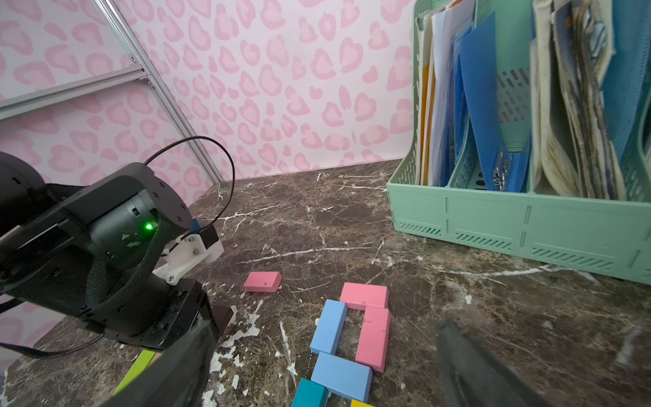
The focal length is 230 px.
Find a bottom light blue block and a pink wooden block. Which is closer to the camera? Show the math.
Bottom light blue block: pixel (344, 376), depth ≈ 23.9 cm
Pink wooden block: pixel (263, 282), depth ≈ 38.2 cm
Depths: 23.9 < 38.2
Closer: bottom light blue block
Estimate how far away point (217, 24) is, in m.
0.579
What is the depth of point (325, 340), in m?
0.275
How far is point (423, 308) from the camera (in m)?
0.280
